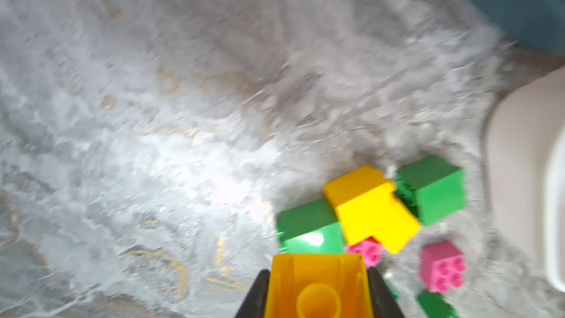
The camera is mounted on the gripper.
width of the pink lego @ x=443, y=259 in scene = 39 millimetres.
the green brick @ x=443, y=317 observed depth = 234 millimetres.
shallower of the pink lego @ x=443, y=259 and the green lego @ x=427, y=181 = The green lego.
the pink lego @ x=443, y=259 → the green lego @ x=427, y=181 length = 85 millimetres.
